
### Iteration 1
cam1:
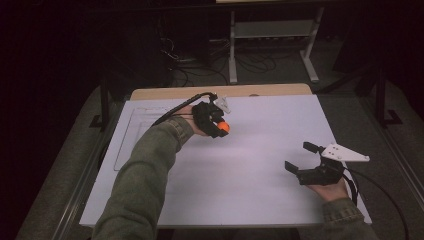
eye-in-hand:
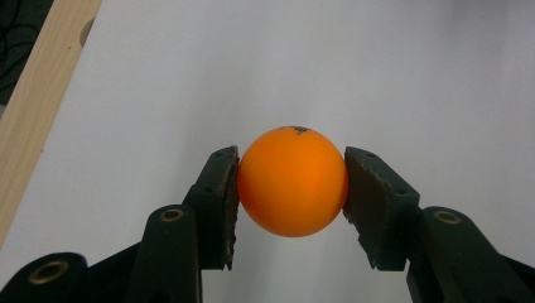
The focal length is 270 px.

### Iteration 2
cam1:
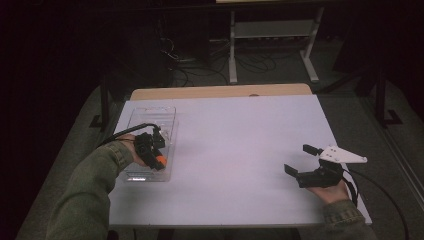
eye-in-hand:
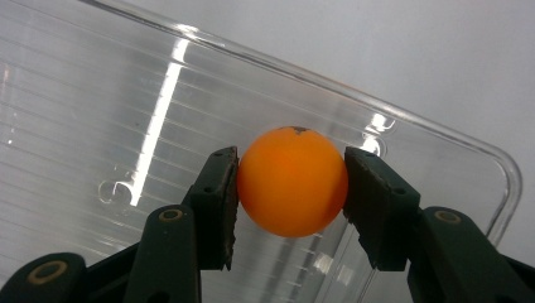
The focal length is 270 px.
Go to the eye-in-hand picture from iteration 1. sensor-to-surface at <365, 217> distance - 79 millimetres.

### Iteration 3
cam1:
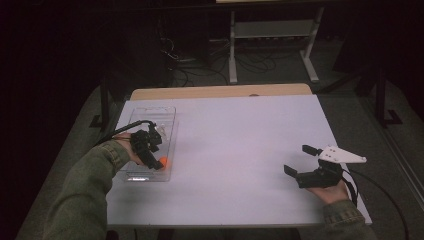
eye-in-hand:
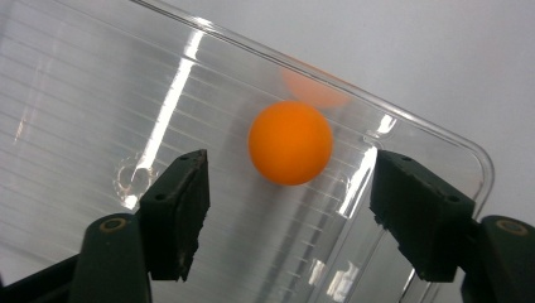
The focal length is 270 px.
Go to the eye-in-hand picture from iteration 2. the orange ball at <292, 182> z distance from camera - 76 millimetres.
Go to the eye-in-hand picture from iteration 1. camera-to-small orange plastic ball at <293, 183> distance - 77 millimetres.
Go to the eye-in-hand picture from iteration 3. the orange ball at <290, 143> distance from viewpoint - 121 millimetres.
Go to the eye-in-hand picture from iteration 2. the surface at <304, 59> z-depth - 144 millimetres.
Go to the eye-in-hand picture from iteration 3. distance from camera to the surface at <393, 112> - 161 millimetres.
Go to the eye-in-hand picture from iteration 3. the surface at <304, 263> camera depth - 172 millimetres.
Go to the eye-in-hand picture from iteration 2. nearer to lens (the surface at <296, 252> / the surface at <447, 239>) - The surface at <447, 239>.
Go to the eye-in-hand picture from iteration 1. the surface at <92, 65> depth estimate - 299 millimetres.
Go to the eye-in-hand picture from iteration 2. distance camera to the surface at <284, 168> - 76 millimetres.
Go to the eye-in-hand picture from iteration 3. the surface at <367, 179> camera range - 165 millimetres.
